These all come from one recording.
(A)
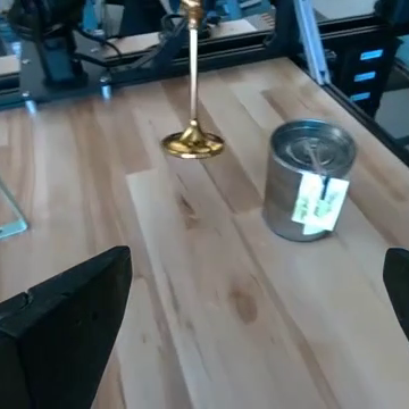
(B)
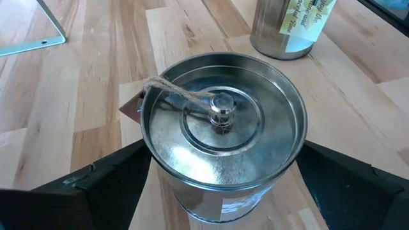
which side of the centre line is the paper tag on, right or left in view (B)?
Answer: right
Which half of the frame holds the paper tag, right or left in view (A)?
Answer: right
